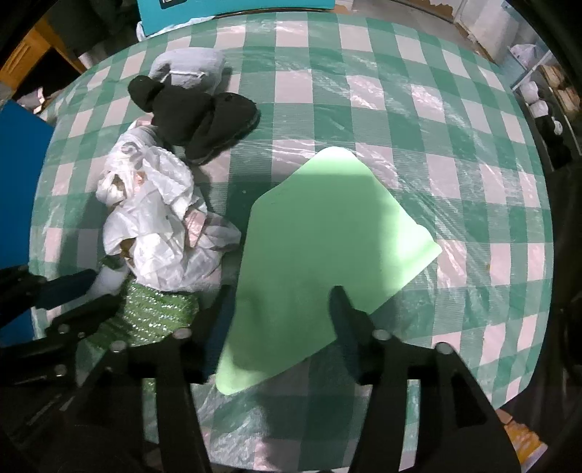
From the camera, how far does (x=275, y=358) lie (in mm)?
123

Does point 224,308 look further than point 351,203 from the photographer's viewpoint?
No

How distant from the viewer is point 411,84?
5.54 inches

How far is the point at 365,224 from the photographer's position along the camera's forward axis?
0.448ft

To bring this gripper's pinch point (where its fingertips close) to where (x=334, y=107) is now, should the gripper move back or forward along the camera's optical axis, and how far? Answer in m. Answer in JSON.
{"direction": "forward", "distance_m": 0.019}

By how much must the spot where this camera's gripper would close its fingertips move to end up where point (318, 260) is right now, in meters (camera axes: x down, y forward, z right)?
(-0.021, 0.005, 0.021)

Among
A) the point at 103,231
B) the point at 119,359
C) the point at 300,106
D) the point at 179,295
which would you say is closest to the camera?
the point at 119,359

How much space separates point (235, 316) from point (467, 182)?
20.1cm

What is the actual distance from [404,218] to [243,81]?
0.541 feet

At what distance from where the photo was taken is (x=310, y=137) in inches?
5.85

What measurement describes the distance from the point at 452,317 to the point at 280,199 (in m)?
0.153

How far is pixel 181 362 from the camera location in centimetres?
6.1

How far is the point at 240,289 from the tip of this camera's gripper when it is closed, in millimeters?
27

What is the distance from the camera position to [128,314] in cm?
12.1

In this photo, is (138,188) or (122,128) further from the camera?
(122,128)

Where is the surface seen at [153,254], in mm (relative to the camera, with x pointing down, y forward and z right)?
(10, 106, -69)

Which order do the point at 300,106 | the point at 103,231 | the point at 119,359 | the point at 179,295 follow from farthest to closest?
the point at 300,106 → the point at 179,295 → the point at 103,231 → the point at 119,359

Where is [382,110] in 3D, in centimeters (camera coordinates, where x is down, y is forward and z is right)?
(-9.9, 14.5, 7.9)

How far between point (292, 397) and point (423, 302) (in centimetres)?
10.7

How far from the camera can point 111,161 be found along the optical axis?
10.9cm

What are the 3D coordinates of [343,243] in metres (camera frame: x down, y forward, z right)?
(0.005, 0.135, 0.038)

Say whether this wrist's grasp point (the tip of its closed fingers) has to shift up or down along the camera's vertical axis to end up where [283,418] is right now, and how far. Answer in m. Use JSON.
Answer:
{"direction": "down", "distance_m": 0.081}

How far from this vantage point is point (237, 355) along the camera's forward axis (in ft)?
0.404

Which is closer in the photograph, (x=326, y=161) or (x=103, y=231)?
(x=103, y=231)

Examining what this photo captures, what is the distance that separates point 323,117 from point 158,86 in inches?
4.65

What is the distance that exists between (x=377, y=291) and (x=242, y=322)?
8.6 centimetres

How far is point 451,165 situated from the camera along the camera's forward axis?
13.6cm
